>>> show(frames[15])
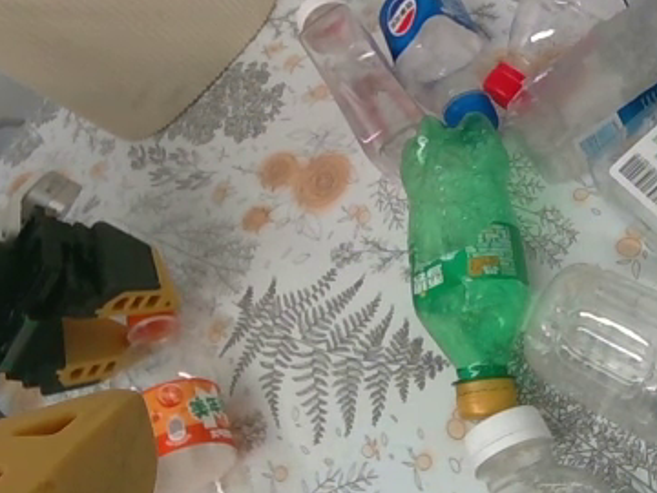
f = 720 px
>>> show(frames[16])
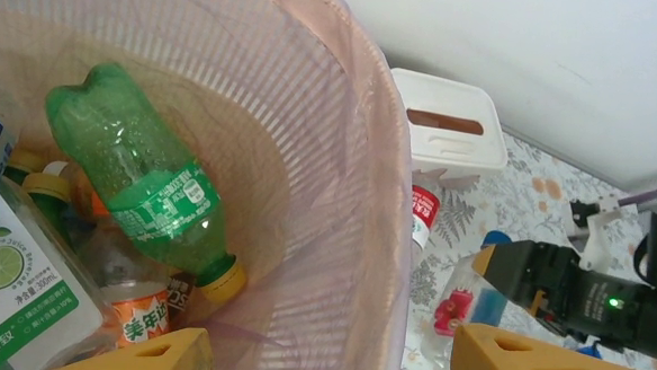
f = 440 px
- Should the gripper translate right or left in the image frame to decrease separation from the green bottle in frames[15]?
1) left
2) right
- 2) right
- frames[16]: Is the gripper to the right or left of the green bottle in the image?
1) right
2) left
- 1) right
